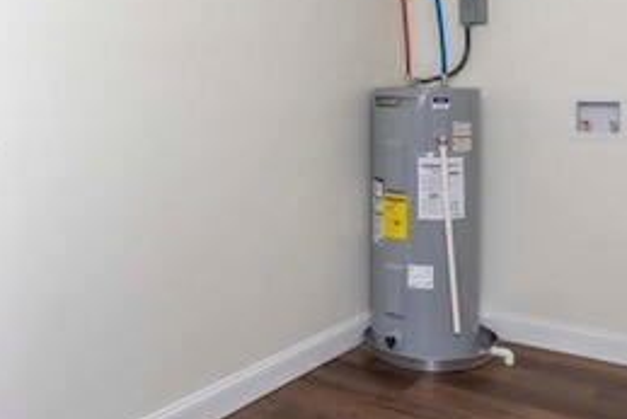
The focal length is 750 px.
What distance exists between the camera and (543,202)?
3.64 meters

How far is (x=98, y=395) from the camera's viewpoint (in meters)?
2.52

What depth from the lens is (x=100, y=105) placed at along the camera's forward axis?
2386 mm

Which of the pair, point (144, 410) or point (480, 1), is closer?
point (144, 410)

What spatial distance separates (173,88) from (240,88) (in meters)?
0.37

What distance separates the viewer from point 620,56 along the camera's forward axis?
3.33 meters

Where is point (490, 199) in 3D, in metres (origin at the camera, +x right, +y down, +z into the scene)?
(0.87, -0.06, 3.78)

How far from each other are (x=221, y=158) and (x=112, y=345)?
2.56 feet

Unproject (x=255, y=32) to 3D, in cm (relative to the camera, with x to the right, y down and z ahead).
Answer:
(-24, -72, 297)

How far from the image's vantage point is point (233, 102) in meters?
2.91

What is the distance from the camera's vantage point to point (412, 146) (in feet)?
11.1

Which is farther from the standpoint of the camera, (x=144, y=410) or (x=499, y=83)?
(x=499, y=83)

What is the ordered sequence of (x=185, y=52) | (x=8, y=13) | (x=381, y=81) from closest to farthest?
(x=8, y=13), (x=185, y=52), (x=381, y=81)

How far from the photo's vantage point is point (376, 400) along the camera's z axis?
319 centimetres

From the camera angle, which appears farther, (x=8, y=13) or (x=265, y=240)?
(x=265, y=240)

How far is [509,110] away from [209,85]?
160 cm

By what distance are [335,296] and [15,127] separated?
1.88m

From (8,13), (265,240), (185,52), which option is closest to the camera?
(8,13)

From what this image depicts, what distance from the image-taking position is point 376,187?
359 centimetres

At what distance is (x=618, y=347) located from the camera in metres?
3.55

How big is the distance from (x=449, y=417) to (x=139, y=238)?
4.50ft

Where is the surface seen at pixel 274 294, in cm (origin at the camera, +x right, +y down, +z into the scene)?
(-16, 34, 324)

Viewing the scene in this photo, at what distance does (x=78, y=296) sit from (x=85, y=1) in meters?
0.93
